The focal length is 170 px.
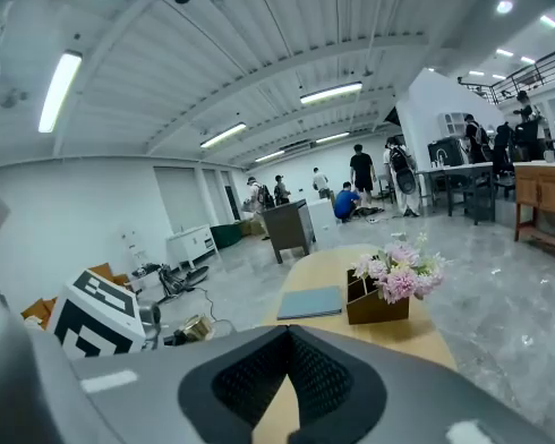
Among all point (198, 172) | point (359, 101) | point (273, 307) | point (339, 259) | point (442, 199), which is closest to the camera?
point (273, 307)

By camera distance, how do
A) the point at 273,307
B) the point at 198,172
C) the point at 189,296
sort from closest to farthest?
the point at 273,307 < the point at 189,296 < the point at 198,172

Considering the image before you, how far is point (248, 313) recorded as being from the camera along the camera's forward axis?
1.311 m

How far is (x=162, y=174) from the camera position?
148.55 inches

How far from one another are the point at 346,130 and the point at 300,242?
4.436 meters

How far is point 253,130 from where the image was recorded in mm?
4133

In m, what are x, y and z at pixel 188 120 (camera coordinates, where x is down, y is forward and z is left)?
(-1.772, 2.622, 1.536)

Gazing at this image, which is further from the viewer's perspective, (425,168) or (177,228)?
(177,228)

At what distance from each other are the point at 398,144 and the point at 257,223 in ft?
13.188

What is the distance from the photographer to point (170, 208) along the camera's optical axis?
382.0 centimetres

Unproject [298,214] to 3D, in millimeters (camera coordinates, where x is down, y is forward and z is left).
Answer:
(-90, 2023, -248)

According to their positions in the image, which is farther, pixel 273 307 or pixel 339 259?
pixel 339 259

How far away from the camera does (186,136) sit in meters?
3.431

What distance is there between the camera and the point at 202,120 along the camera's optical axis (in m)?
3.080

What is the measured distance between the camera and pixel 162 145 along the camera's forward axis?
337.3 cm

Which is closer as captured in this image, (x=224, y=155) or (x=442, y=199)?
(x=442, y=199)

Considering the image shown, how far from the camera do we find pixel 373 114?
13.709ft

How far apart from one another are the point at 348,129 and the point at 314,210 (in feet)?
10.526

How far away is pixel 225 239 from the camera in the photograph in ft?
14.650

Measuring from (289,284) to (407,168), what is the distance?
9.714 feet

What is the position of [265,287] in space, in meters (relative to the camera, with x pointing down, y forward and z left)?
(0.682, 1.711, 0.131)

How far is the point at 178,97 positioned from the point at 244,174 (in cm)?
323.7

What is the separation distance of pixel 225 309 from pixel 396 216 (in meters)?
3.118
